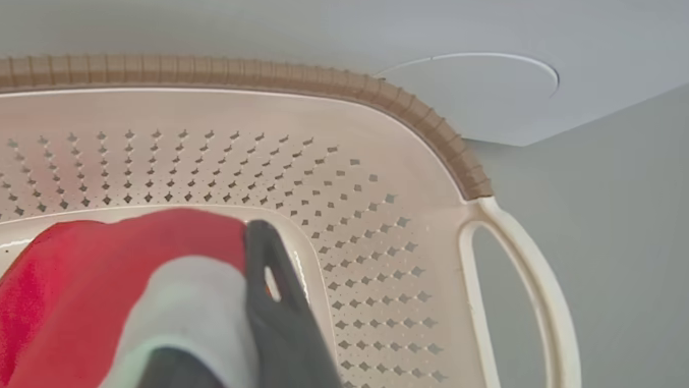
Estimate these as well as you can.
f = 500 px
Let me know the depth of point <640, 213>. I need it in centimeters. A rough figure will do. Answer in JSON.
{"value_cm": 49}
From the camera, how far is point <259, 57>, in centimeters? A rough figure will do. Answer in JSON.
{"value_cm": 27}
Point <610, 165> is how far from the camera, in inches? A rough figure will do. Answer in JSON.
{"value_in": 19}
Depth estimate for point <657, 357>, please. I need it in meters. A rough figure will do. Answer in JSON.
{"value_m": 0.46}
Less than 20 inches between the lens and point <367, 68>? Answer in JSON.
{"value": true}
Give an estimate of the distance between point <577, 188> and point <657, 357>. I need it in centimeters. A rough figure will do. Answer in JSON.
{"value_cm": 15}
